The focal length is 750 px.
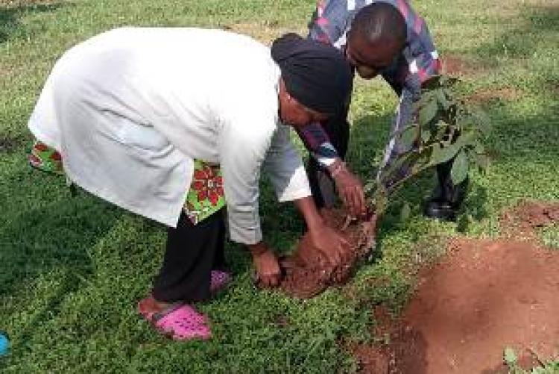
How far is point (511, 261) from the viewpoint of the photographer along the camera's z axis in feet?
12.6

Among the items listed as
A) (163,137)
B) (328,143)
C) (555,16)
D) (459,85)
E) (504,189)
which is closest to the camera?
(163,137)

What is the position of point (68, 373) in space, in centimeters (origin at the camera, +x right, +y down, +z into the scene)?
(-87, 77, 310)

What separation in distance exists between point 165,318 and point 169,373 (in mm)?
286

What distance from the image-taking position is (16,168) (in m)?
5.07

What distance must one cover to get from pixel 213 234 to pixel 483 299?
1.38 metres

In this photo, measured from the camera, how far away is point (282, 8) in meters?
10.2

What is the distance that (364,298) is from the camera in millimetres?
3582

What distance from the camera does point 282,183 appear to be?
10.5 feet

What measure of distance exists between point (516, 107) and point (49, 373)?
4.44 metres

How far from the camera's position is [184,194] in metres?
2.94

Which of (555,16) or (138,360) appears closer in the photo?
(138,360)

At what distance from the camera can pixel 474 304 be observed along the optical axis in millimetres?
3535

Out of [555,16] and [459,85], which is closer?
[459,85]

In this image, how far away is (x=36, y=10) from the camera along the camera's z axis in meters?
10.5

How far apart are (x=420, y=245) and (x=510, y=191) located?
0.96m

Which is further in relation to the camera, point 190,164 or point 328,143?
point 328,143

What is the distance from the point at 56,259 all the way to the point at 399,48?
2081 millimetres

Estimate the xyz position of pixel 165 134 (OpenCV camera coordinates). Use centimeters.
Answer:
(-44, -20, 285)

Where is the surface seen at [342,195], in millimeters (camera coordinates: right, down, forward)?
(294, 38, 3482)

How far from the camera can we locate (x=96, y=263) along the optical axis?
386 cm

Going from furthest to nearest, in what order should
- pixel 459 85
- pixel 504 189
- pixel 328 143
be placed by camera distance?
pixel 459 85 > pixel 504 189 > pixel 328 143

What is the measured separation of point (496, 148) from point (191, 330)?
9.55 feet
